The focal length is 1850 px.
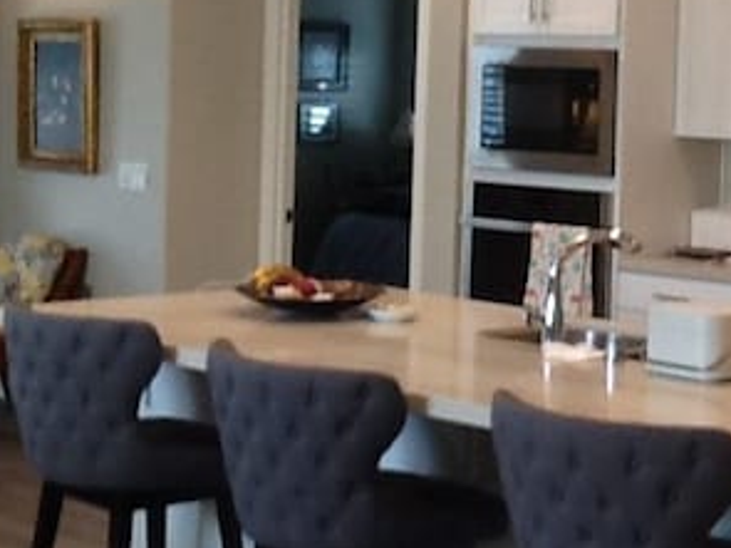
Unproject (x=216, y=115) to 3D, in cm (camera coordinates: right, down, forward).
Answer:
(-61, -65, 760)

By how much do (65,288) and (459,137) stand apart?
1.92 metres

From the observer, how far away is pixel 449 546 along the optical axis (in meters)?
3.59

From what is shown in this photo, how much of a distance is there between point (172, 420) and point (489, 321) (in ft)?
2.64

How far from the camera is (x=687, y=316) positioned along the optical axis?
3701mm

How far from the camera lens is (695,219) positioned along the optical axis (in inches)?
259

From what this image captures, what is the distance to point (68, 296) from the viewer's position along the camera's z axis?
7808 mm

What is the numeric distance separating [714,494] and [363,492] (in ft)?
2.67

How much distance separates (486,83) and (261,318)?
2.37m

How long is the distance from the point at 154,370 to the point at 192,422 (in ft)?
1.31

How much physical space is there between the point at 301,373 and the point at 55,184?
15.5ft

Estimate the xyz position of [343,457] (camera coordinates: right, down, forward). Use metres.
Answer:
(-0.04, 0.34, 3.48)

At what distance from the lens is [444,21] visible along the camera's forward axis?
6.86m

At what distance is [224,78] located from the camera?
7.61 metres

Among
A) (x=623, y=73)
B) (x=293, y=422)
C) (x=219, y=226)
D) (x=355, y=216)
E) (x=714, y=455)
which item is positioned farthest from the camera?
(x=355, y=216)

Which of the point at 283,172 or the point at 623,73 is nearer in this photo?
the point at 623,73

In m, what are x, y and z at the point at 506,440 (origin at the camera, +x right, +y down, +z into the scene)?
(0.24, 0.28, 3.16)

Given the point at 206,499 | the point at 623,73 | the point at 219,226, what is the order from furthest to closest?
the point at 219,226 > the point at 623,73 > the point at 206,499

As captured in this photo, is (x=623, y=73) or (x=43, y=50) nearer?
(x=623, y=73)

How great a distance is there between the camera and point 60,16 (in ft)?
26.1

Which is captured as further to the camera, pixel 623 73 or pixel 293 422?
pixel 623 73

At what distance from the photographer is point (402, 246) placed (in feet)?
28.2

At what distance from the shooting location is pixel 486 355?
13.1 ft
